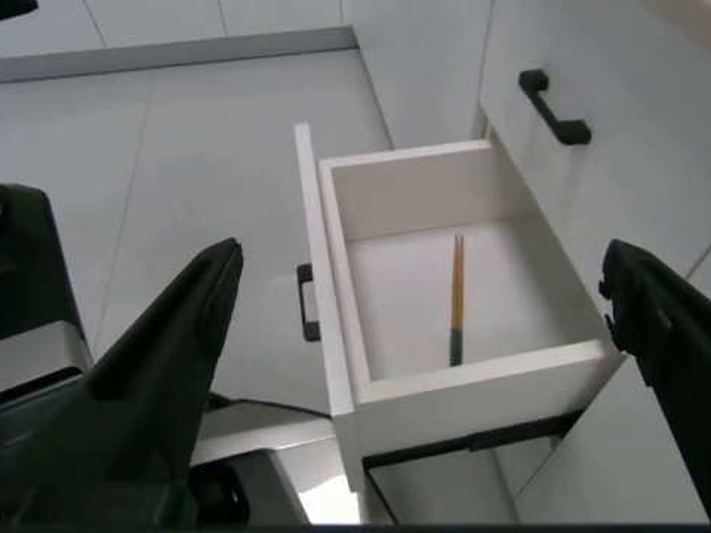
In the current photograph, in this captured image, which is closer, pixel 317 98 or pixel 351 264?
pixel 351 264

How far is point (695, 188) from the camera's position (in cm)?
26.6

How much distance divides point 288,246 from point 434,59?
0.55 m

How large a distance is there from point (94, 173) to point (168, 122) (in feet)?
0.90

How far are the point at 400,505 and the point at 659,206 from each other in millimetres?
680

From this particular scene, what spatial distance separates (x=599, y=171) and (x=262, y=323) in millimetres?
804

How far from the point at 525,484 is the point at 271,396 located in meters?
0.50

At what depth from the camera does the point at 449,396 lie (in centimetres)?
41.0

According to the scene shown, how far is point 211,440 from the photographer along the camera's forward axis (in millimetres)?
666

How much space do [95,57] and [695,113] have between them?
1911mm

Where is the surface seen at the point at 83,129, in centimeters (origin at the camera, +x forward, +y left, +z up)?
(159.1, 86.7, 43.8)

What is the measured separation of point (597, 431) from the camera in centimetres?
41.4

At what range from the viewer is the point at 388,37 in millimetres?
1238

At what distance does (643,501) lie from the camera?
0.35 metres

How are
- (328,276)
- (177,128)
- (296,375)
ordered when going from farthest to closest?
(177,128)
(296,375)
(328,276)

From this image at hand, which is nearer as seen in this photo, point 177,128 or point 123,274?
point 123,274

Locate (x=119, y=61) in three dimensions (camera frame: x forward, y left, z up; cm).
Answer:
(171.2, 81.6, 71.0)

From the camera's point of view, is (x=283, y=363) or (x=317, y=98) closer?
(x=283, y=363)

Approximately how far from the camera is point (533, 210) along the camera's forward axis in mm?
686

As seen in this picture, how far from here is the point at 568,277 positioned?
0.61 m

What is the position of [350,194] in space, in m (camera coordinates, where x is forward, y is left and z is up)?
(0.630, 0.007, 0.093)

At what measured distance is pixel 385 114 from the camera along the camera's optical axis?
1.39 m

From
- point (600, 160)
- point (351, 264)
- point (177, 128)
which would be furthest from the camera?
point (177, 128)
